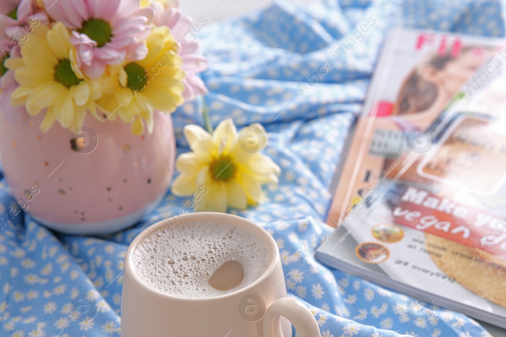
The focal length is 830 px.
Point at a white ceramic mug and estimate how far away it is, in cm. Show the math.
Position in the image: (214, 331)
Opposite edges: (121, 330), (319, 333)
Apparent span = sqrt((319 - 121)^2 + (333 - 330)^2) = 198 px
True span ≈ 11.3 cm
Distance from the camera = focal length * true span / apparent span = 830 * 11.3 / 198 = 47.4 cm
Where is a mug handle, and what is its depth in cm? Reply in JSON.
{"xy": [303, 330], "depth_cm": 46.1}
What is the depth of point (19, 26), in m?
0.515
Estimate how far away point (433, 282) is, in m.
0.573
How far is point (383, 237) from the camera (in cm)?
60.9
